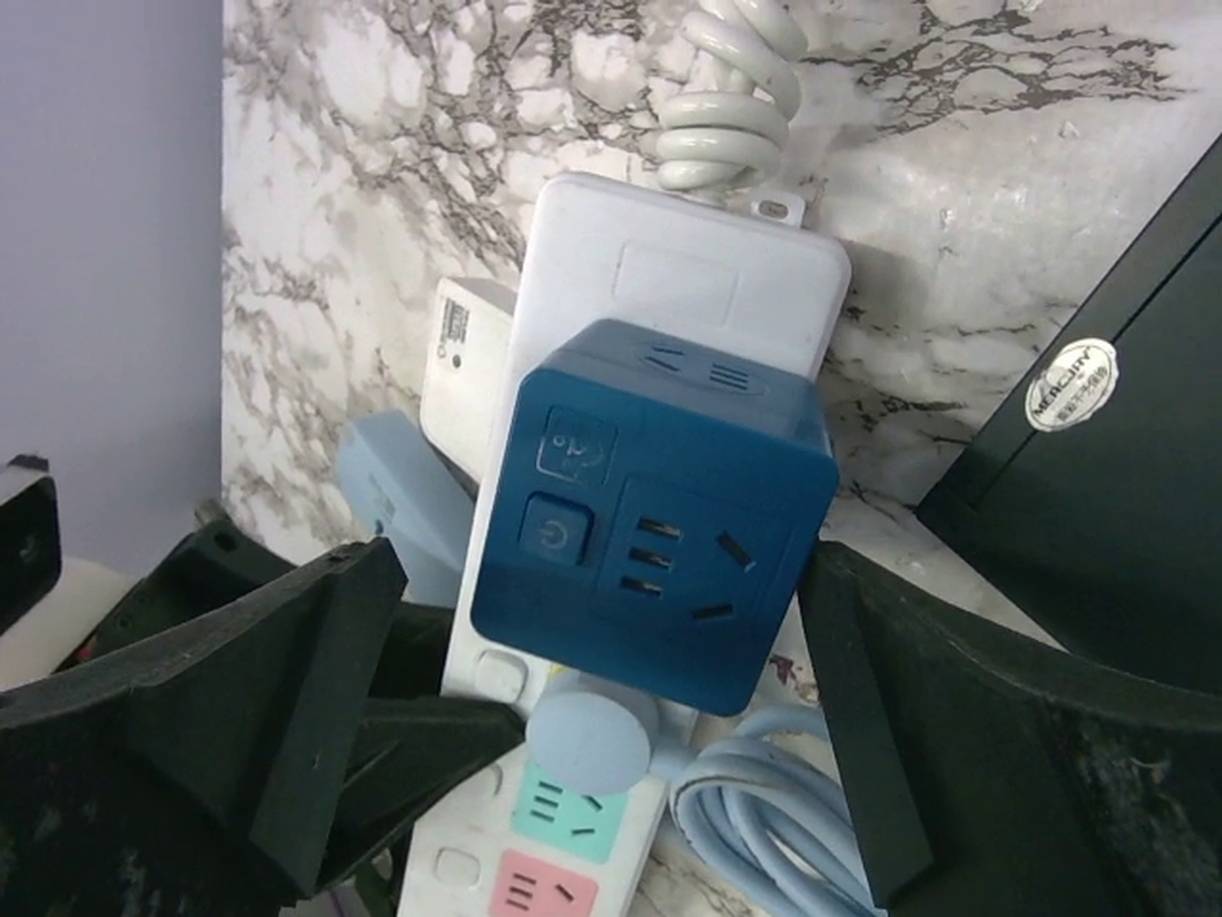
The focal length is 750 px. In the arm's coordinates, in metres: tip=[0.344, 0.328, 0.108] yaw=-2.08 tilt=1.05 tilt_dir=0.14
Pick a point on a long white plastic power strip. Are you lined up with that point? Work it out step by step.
Long white plastic power strip: pixel (749, 287)
Where the gripper would land, going straight down: (587, 562)
Offset right in the picture ≈ 0.004 m
Offset up in the picture ≈ 0.057 m
Picture right, in the arm's axes = (cos(yaw), sin(yaw)) = (cos(-2.08), sin(-2.08)) = (-0.487, -0.873)
Picture up, in the arm's axes = (-sin(yaw), cos(yaw)) = (0.873, -0.487)
Move = offset right × picture right + offset up × picture up = 0.004 × (-0.487, -0.873) + 0.057 × (0.873, -0.487) = (0.048, -0.031) m
New position = tip + move = (0.344, 0.328) + (0.048, -0.031) = (0.392, 0.297) m
Length of the move = √(0.048² + (-0.031)²) = 0.057 m
Lined up (within 0.02 m)? 0.057 ≥ 0.02, so no
